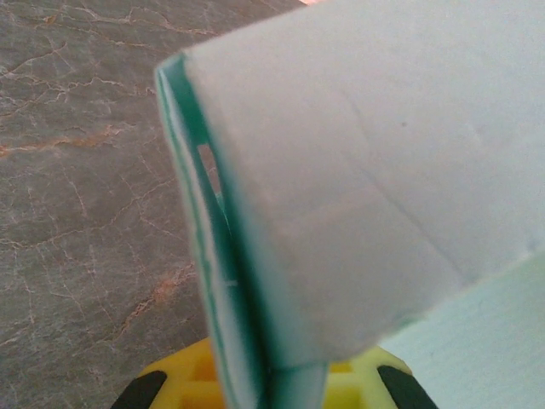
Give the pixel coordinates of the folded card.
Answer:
(358,170)

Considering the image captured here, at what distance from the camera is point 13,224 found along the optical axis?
16.2 cm

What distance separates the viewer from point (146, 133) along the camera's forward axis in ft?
0.74

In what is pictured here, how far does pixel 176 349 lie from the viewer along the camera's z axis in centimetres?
18.4

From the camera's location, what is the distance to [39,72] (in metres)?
0.20

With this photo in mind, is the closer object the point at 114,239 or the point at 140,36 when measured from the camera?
the point at 114,239

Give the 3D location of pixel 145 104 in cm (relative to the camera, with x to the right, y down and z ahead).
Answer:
(-8.6, -7.0, 23.2)

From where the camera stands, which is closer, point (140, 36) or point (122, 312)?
point (122, 312)

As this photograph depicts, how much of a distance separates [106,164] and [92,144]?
1.4 centimetres

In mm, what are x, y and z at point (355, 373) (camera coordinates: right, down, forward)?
(16, 31, 62)

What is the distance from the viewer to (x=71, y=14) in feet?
0.74

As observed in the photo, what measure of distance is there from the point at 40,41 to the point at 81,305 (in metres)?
0.16

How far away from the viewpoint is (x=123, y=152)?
210 mm

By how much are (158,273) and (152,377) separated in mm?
139

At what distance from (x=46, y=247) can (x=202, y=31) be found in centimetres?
22.4

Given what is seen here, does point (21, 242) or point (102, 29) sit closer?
point (21, 242)

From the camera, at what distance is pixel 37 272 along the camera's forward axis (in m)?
0.16

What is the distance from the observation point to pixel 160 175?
219mm
